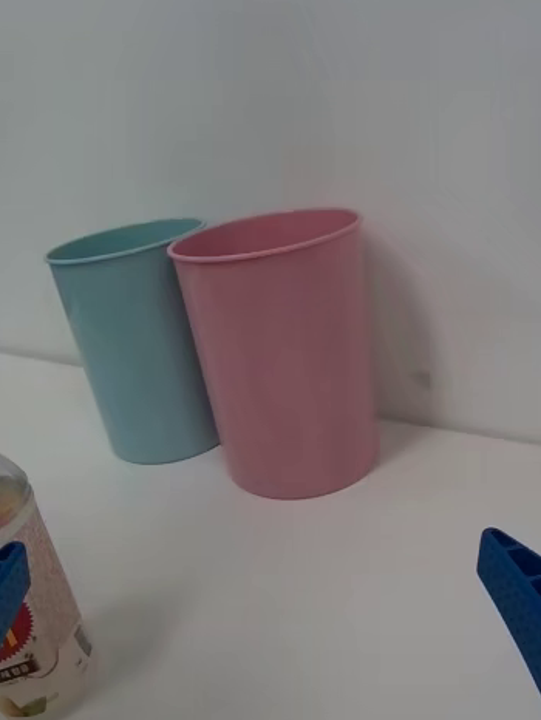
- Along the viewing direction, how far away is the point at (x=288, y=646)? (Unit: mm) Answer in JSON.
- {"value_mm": 388}
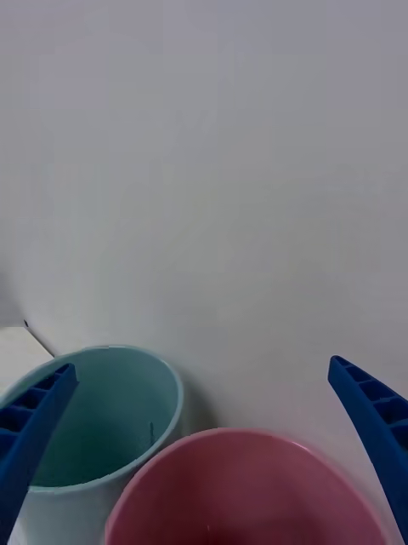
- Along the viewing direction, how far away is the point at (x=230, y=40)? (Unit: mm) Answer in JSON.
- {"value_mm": 210}
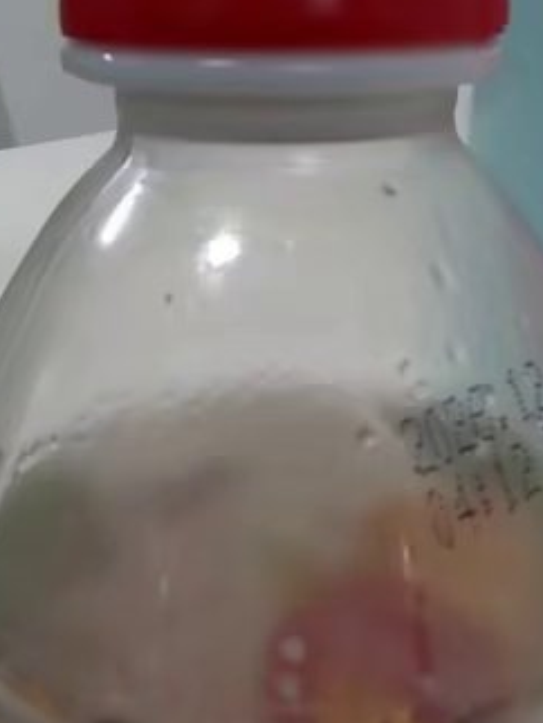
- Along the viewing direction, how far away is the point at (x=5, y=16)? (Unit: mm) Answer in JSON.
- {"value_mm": 1344}
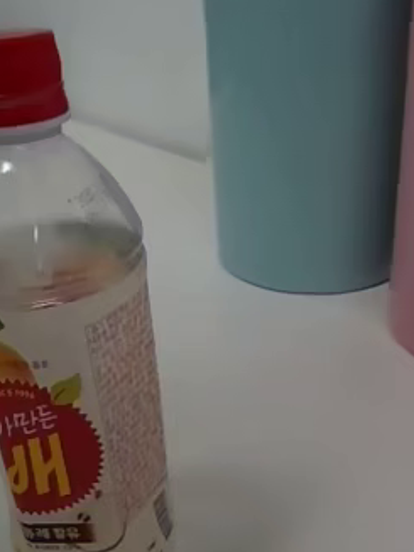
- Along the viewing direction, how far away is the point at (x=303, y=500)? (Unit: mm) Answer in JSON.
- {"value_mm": 304}
